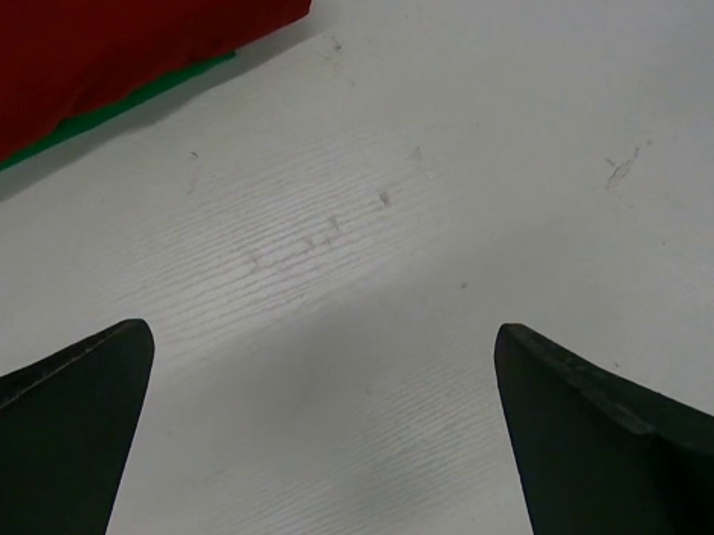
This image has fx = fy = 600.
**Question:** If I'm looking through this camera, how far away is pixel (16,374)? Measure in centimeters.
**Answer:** Roughly 10.5 centimeters from the viewpoint.

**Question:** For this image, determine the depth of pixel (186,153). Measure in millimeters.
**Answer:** The camera is 310 millimeters from pixel (186,153).

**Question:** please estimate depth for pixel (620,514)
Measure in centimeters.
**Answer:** Depth: 8.7 centimeters.

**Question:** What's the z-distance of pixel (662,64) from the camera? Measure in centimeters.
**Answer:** 32.9 centimeters, roughly.

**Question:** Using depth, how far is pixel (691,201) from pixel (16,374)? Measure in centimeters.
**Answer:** They're about 33.4 centimeters apart.

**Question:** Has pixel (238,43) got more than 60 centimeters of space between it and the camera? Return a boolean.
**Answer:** false

